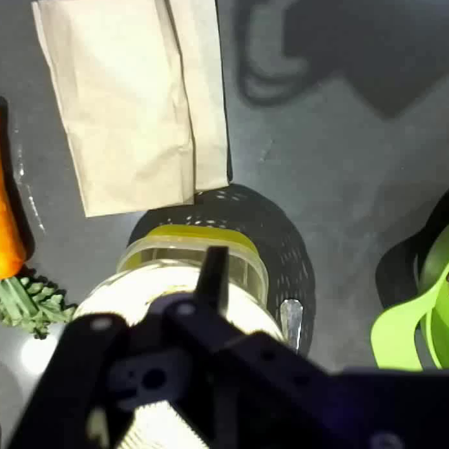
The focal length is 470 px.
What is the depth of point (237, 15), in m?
0.355
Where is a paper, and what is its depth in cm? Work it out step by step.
Pixel: (134, 65)
Opposite edges: (59, 109), (221, 88)
Size in the image = sqrt((221 - 59)^2 + (109 - 88)^2) = 163 px
Real size ≈ 12.7 cm
Distance from the camera = focal length * real size / size in the image = 470 * 12.7 / 163 = 36.6 cm
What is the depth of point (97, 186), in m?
0.385
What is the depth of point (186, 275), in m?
0.273
